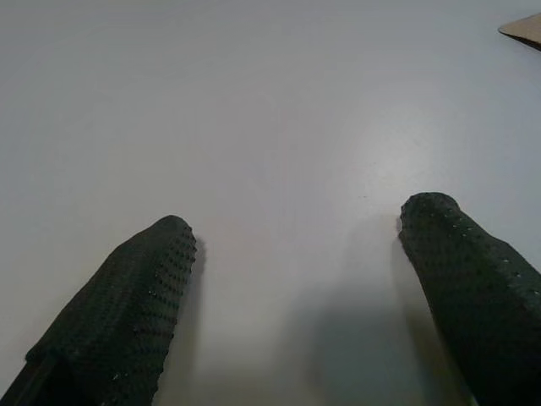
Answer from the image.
Question: In this picture, how far from the camera is the surface at (355,211)?
Answer: 0.114 m

Question: In this picture, how far from the camera is the surface at (128,342)?
Answer: 0.063 m

Question: In this picture, how far from the camera is the surface at (172,233)?
Answer: 0.088 m

Question: In this picture, how far from the camera is the surface at (400,128)?
Answer: 0.135 m

